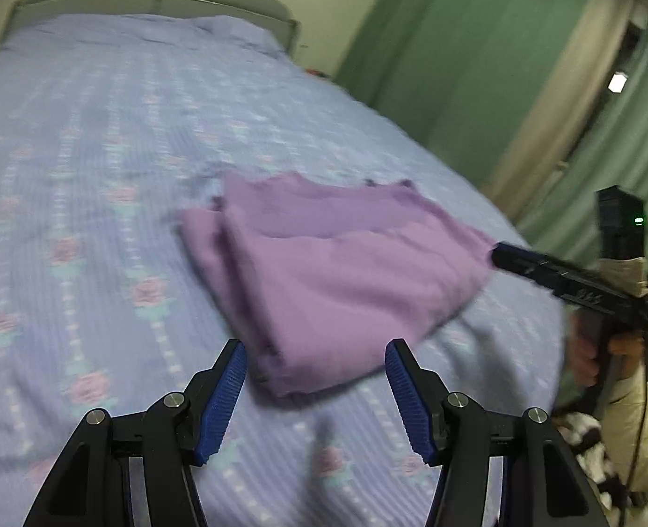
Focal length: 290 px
Prompt: Depth ordering question: pixel (258,137) in front of the blue floral bedspread at (86,187) relative to the camera? Answer yes or no.
Response: No.

Prompt: Pixel (389,177) — depth (millimeters)? No need to be exact. Tell me briefly.
Response: Pixel (389,177) sits 439 mm from the camera.

Prompt: Distance from camera: which is greater, pixel (450,158) or pixel (375,120)? Use a full sentence.
Response: Of the two, pixel (450,158) and pixel (375,120), the farther is pixel (450,158).

Prompt: I need to know which of pixel (309,40) and pixel (354,332) is farther from the camera. Use a full sentence.
Response: Looking at pixel (309,40) and pixel (354,332), the one further back is pixel (309,40).

Prompt: need distance pixel (389,177) to the blue floral bedspread at (86,187)
I need it in millimeters. No need to be exact. Use a full sentence.
Response: Taking depth into account, pixel (389,177) and the blue floral bedspread at (86,187) are 407 mm apart.

Prompt: So how far is pixel (354,332) from pixel (309,40) (millimeters)? No need to be exact. Use a full sentence.
Response: Measured point to point, pixel (354,332) and pixel (309,40) are 2364 mm apart.

